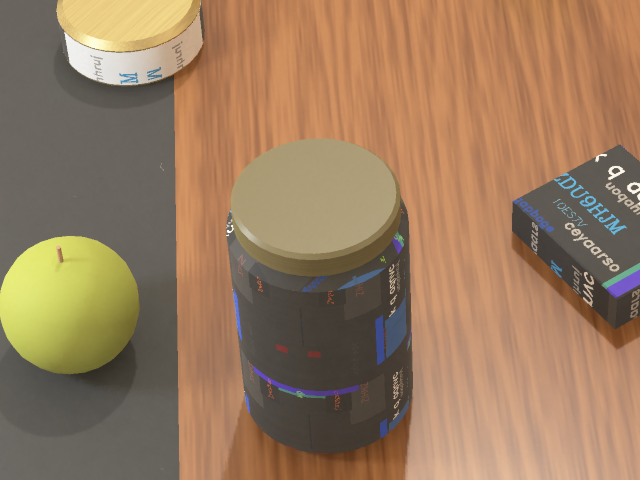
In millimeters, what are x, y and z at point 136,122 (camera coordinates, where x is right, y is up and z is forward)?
(-106, 68, 1265)

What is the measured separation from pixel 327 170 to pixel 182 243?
7.59 inches

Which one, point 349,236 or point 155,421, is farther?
point 155,421

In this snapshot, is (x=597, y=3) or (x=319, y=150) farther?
(x=597, y=3)

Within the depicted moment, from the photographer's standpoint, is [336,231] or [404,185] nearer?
[336,231]

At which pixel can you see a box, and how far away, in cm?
(590, 231), 115.4 cm

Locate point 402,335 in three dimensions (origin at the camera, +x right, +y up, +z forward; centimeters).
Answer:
(4.0, -4.6, 105.6)

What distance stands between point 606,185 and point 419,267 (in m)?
0.110

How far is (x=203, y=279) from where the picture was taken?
117.7 centimetres

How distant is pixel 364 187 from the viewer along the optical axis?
3.330 feet

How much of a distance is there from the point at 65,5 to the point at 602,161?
1.084ft

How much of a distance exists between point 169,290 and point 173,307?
0.49 inches

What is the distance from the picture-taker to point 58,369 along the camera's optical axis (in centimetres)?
111.1

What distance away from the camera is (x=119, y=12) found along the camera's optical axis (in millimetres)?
1278

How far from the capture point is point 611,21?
130.5 centimetres

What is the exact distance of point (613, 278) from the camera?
113.1cm

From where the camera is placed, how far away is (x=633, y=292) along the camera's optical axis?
3.695 ft

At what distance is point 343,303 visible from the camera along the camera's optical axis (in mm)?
1006
